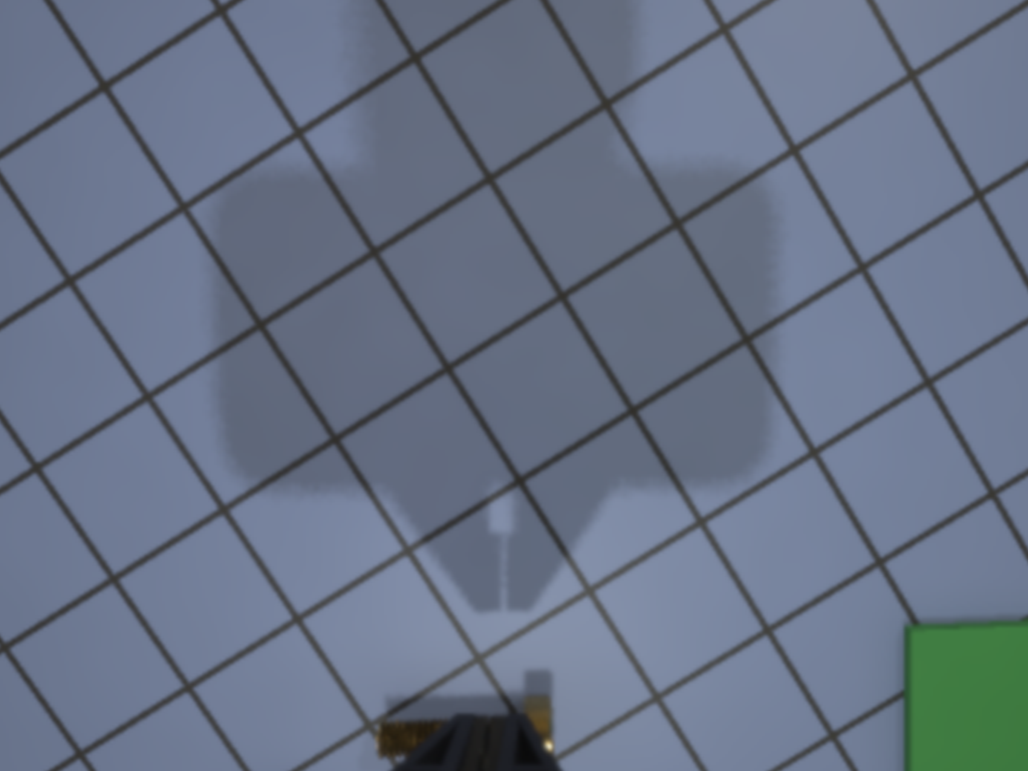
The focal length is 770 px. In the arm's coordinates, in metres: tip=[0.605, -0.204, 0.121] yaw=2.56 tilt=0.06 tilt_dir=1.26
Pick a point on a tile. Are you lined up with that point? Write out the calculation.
Tile: at (1012, 723)
Spot straight below the gripper: (501, 652)
Error right in the picture ≈ 0.113 m
Error up in the picture ≈ -0.015 m
Picture right, in the arm's axes = (cos(yaw), sin(yaw)) = (cos(2.56), sin(2.56)) = (-0.836, 0.549)
Picture up, in the arm's axes = (-sin(yaw), cos(yaw)) = (-0.549, -0.836)
Move = error right × picture right + error up × picture up = 0.113 × (-0.836, 0.549) + (-0.015) × (-0.549, -0.836) = (-0.086, 0.075) m
Target = tip + move = (0.605, -0.204) + (-0.086, 0.075) = (0.519, -0.129) m
Length of the move = √((-0.086)² + 0.075²) = 0.114 m
Lined up (within 0.02 m)? 0.114 ≥ 0.02, so no
